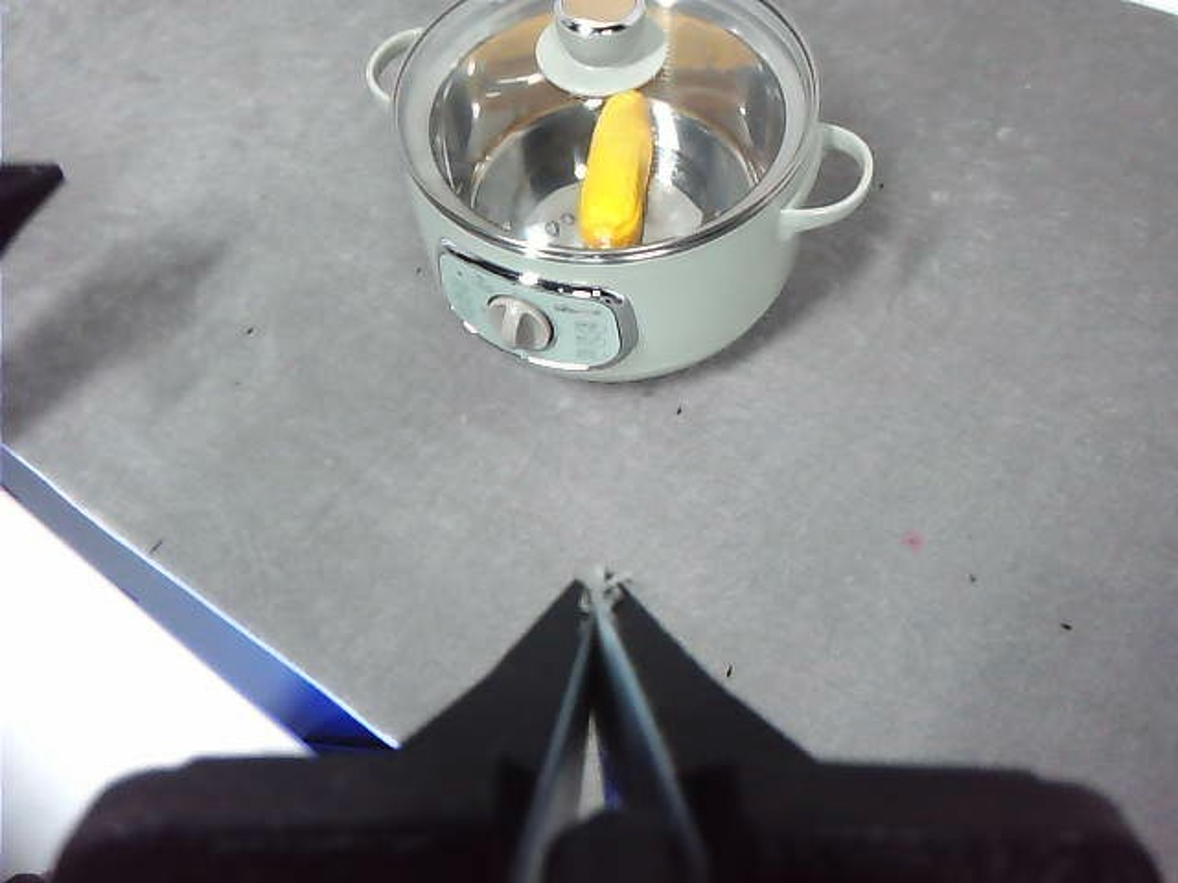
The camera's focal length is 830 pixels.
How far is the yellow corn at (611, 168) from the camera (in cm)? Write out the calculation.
True size ≈ 3.7 cm
Opposite edges: (588, 165), (648, 174)
Size in pixels = √((648 - 588)² + (174 - 165)²) = 61 px
Distance from the camera = focal length · true size / size in pixels = 830 · 3.7 / 61 = 50.3 cm
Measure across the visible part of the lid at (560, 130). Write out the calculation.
True size ≈ 23.4 cm
Opposite edges: (398, 130), (814, 130)
Size in pixels = 814 - 398 = 416 px
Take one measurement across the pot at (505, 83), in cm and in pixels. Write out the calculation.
True size ≈ 23.3 cm
Opposite edges: (424, 237), (818, 96)
Size in pixels = √((818 - 424)² + (237 - 96)²) = 418 px
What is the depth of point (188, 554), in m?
0.501
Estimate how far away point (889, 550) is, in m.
0.483
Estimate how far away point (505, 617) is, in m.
0.477
